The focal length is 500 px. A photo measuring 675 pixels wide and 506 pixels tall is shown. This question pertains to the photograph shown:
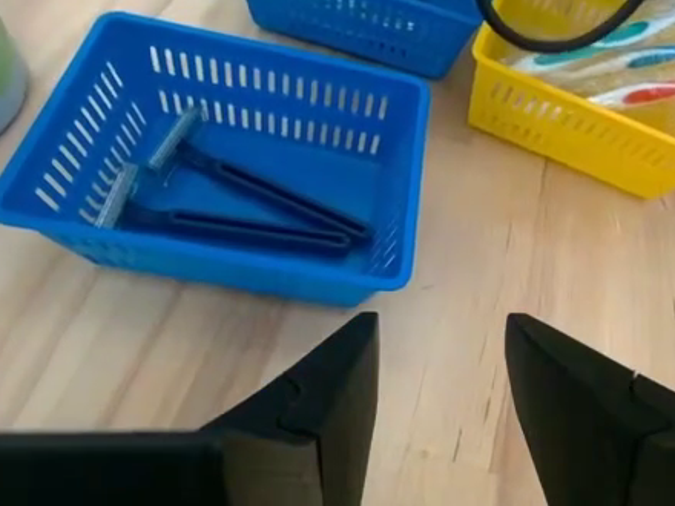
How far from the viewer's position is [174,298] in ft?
0.78

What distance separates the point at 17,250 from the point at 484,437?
8.95 inches

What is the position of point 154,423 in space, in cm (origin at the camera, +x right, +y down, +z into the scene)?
(-7.4, 7.0, 21.2)

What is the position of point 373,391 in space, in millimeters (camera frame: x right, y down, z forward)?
(7, 27, 98)

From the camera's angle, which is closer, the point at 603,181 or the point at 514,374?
the point at 514,374

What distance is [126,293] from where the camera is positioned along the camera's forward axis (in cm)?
23.7

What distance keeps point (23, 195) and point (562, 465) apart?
202 mm

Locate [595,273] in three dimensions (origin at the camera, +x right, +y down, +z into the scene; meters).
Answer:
(0.144, 0.012, 0.260)

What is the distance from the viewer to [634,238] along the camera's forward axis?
27.4 cm

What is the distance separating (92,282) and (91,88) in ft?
0.28

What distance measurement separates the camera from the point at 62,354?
223mm

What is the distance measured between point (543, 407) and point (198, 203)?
0.21 m

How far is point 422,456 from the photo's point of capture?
0.21 m

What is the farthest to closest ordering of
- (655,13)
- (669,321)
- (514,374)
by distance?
(655,13), (669,321), (514,374)

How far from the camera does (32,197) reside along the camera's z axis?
203 millimetres

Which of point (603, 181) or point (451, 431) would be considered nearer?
point (451, 431)

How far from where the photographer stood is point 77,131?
0.22 m

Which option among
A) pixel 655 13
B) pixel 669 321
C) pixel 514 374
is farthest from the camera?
pixel 655 13

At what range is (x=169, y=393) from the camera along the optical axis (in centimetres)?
21.8

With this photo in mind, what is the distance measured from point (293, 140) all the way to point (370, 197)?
0.05 m

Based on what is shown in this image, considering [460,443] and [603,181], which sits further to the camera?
[603,181]

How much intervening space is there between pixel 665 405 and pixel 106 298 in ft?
0.75

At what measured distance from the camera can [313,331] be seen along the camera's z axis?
0.23 metres
